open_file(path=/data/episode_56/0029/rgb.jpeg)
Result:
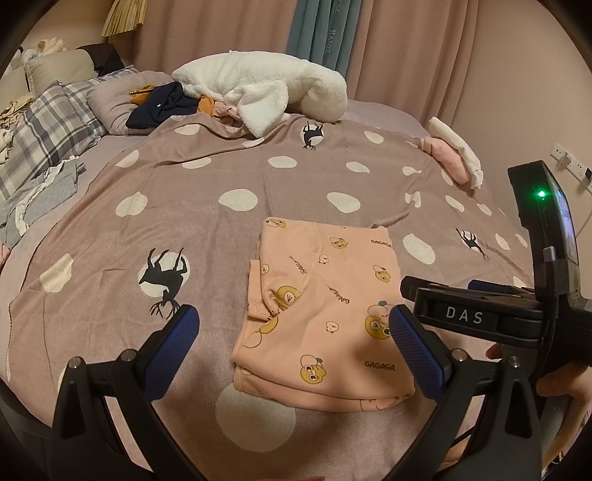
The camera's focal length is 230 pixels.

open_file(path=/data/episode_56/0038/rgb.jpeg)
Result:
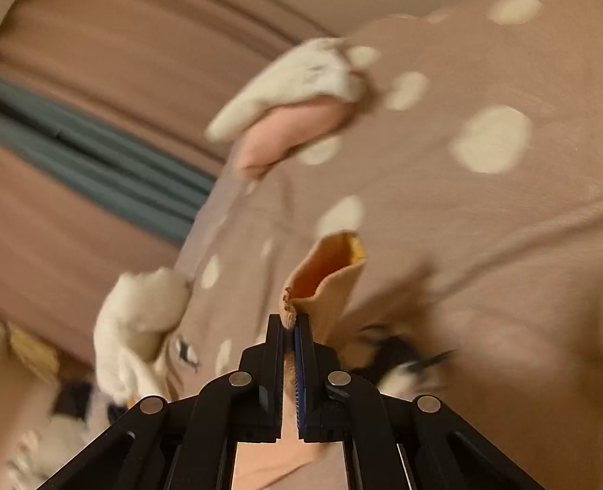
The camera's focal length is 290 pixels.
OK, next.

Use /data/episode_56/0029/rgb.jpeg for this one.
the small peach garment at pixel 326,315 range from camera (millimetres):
189
